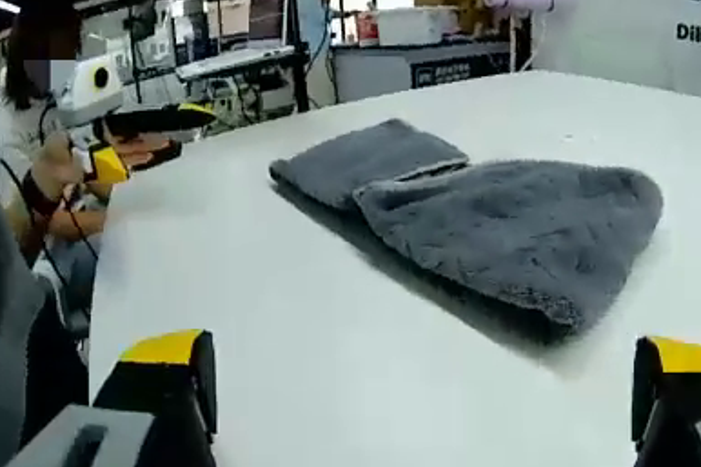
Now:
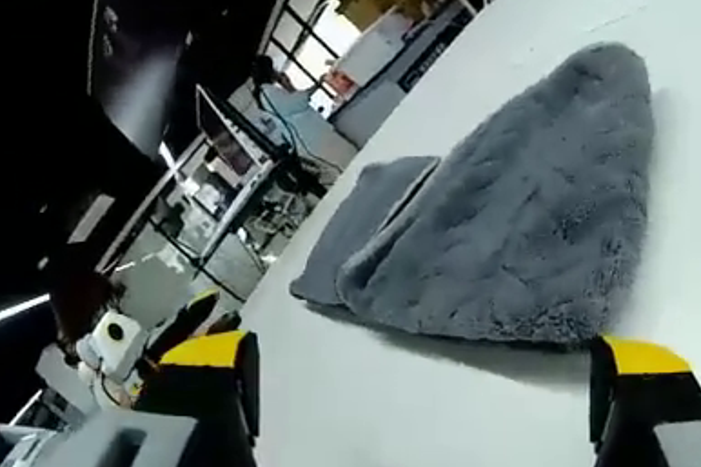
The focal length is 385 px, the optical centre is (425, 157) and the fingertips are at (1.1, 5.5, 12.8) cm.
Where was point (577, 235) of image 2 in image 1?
[586, 271]
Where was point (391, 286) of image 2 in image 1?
[419, 223]
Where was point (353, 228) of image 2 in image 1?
[377, 159]
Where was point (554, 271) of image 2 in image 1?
[567, 283]
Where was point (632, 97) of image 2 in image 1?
[650, 220]
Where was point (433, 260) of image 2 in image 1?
[460, 226]
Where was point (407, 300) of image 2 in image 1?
[429, 242]
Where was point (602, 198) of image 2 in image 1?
[609, 262]
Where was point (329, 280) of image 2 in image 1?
[341, 184]
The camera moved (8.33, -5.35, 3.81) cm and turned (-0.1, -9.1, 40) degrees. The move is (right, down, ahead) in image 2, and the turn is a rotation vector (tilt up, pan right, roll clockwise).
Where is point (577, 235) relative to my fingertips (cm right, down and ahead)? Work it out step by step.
In image 1: (586, 271)
Lens distortion: too large to triangulate
Depth: about 14.3 cm
Right of the camera: about 6.0 cm
Down from the camera: about 3.1 cm
From the fingertips = (right, down, depth) - fingertips = (6.0, 3.1, 14.3) - (1.1, 5.5, 12.8) = (4.9, -2.4, 1.5) cm
If I closed now, would that point be between the fingertips? no
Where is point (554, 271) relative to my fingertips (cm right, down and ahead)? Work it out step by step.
In image 1: (567, 283)
Lens distortion: too large to triangulate
Depth: about 13.9 cm
Right of the camera: about 5.0 cm
Down from the camera: about 4.4 cm
From the fingertips = (right, down, depth) - fingertips = (5.0, 4.4, 13.9) - (1.1, 5.5, 12.8) = (3.9, -1.1, 1.1) cm
If I closed now, would that point be between the fingertips? maybe
